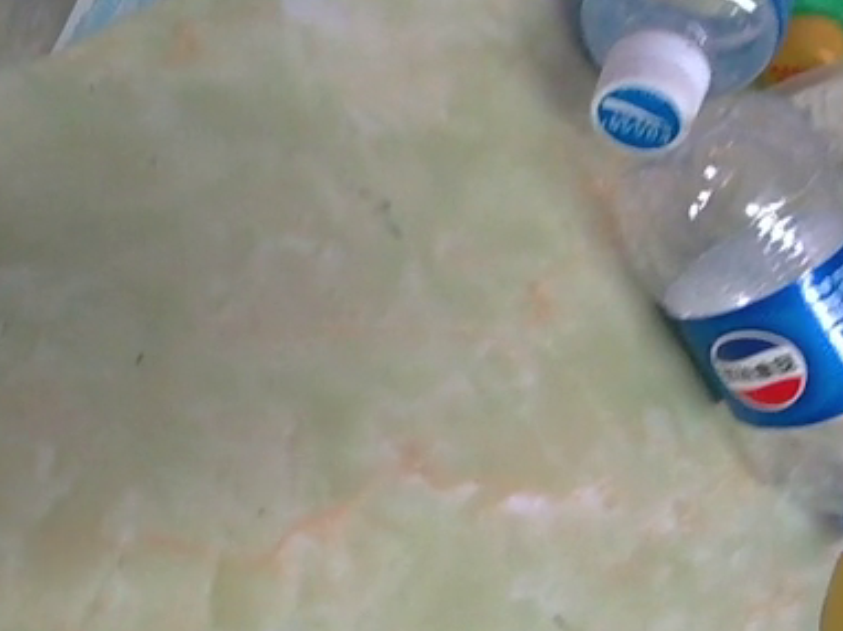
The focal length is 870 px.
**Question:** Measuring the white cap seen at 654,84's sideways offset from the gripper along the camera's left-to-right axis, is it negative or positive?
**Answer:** positive

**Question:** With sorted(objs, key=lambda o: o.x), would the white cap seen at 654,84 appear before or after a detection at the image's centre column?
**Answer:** after

